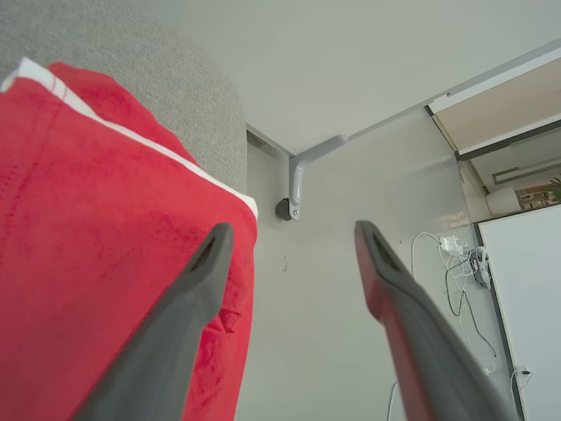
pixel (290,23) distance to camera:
55 centimeters
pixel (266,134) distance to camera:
83 centimeters
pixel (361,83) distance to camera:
67 centimeters
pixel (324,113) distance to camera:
76 centimeters
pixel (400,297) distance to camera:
8 centimeters
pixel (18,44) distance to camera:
17 centimeters
